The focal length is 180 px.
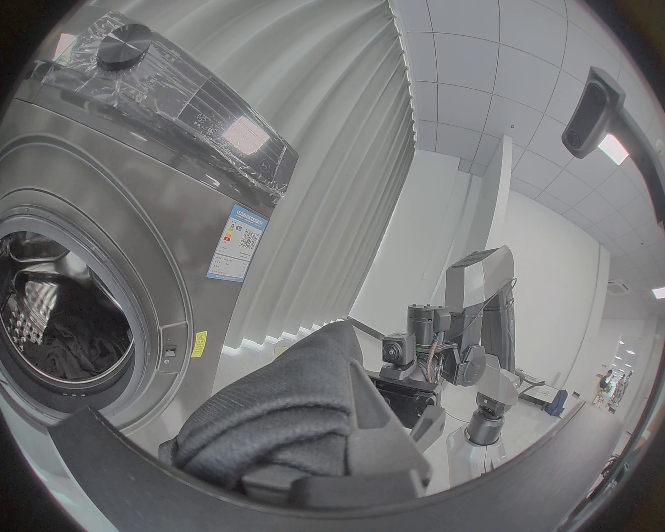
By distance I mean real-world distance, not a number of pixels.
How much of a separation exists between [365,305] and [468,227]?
1848 millimetres

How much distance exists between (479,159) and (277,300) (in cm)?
312.1

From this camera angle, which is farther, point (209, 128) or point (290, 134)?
point (290, 134)

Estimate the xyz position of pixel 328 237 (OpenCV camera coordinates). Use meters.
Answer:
(-0.025, -0.204, 1.271)

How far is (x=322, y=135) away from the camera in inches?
32.87

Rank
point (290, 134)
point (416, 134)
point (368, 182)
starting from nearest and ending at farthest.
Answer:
point (290, 134)
point (368, 182)
point (416, 134)

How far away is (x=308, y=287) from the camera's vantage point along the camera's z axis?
4.331 ft

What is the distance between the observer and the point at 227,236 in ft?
0.748

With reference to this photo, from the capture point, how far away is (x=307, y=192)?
955mm

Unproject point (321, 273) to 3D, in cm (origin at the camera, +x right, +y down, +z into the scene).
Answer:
(-8.3, 6.2, 137.8)

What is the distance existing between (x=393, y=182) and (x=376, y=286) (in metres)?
1.391

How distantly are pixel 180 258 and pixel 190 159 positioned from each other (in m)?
0.119

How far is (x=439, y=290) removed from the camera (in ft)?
7.204

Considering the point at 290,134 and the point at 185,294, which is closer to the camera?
the point at 185,294

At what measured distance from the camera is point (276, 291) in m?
1.037

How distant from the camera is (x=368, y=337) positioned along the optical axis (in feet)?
7.505

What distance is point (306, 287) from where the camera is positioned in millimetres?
1302

